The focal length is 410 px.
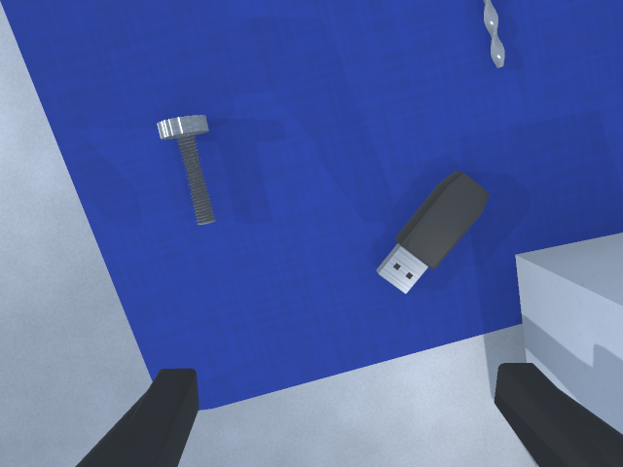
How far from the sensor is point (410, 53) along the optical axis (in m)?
0.129

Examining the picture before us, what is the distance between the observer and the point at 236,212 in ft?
0.451

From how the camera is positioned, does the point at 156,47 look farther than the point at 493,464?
No

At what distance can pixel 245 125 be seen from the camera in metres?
0.132

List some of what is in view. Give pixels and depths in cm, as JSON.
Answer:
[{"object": "bolt", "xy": [188, 148], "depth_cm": 12.4}, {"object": "plug", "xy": [433, 230], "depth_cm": 13.1}]

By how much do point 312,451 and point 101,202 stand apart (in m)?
0.118

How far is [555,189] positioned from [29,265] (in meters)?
0.179

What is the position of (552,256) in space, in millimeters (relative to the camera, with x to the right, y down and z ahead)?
(78, 7, 135)

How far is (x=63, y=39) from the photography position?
125 mm

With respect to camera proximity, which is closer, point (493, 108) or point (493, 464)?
point (493, 108)

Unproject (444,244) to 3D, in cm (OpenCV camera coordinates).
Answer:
(4.2, 0.4, 13.2)

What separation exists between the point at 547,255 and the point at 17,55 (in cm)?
17.9

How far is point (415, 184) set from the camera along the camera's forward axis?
0.138m

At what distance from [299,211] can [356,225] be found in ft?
0.065

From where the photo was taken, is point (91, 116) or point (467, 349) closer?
point (91, 116)

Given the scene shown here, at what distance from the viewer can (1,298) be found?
14.1 centimetres

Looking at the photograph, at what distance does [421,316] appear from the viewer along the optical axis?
0.482ft

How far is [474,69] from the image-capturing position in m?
0.131
